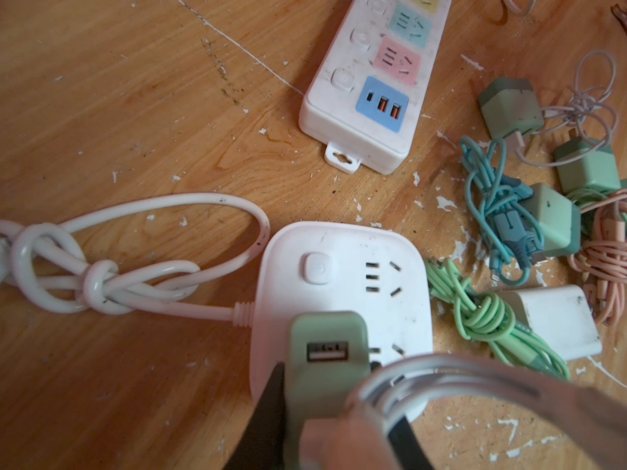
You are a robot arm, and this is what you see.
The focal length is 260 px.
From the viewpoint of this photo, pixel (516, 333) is 6.0 inches away.
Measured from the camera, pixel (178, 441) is 5.5 inches away.
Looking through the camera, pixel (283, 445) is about 2.9 inches away.
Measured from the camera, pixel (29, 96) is 6.5 inches away.
